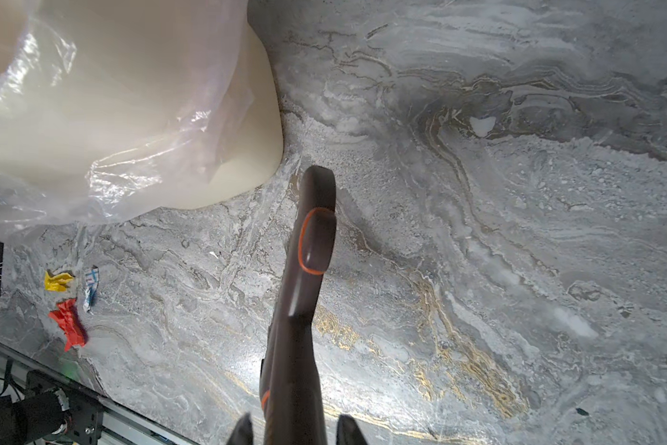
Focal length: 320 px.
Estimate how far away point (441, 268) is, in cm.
31.0
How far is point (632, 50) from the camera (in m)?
0.25
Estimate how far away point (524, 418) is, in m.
0.28
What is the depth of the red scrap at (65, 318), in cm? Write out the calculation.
Actual size ≈ 7.8 cm
Opposite edges: (61, 301), (74, 346)
Size in pixels = √((74 - 61)² + (346 - 301)²) = 47 px
Distance = focal length × actual size / size in pixels = 320 × 7.8 / 47 = 53.1 cm
